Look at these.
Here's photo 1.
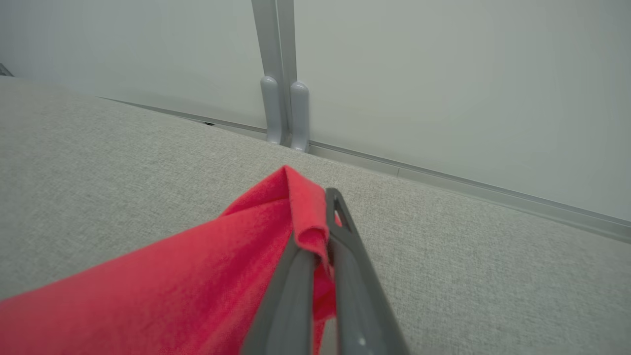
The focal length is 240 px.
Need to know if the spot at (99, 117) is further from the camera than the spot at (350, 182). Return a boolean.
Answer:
True
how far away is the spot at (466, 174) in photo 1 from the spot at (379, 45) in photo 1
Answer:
15 inches.
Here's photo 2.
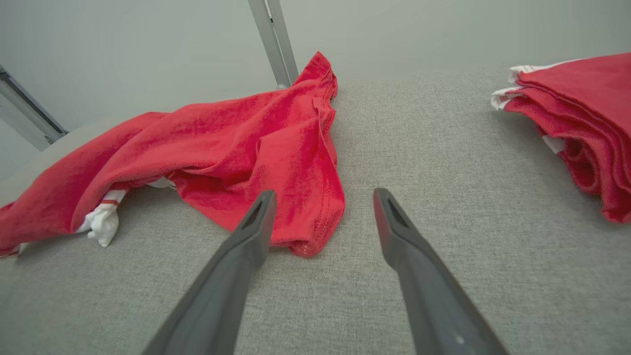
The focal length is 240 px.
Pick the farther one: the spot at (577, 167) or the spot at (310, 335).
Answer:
The spot at (577, 167).
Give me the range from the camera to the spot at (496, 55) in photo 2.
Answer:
24 inches.
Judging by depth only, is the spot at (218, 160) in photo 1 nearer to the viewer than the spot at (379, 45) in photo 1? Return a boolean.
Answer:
True
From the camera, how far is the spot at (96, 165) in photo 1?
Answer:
9 inches.
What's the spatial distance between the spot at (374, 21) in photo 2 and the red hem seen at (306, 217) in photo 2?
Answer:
24 inches.
